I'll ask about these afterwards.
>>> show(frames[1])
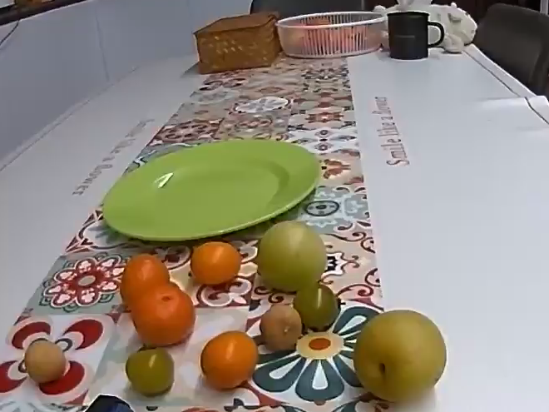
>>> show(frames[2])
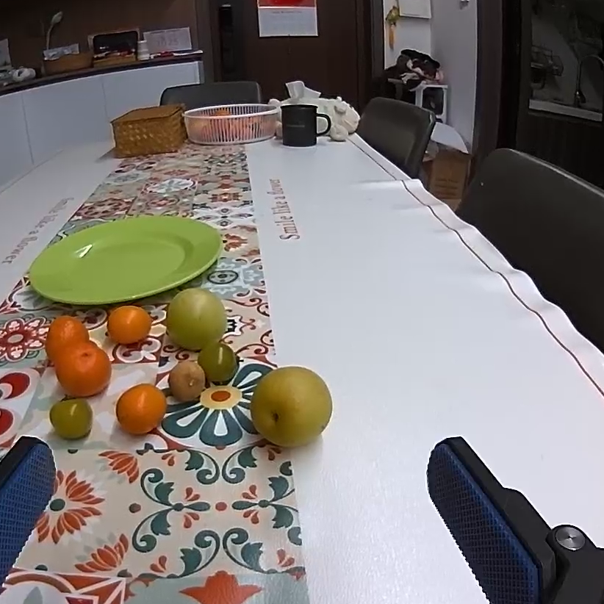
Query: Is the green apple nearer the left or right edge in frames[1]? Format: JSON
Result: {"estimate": "right"}
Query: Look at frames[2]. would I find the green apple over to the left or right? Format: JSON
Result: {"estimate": "left"}
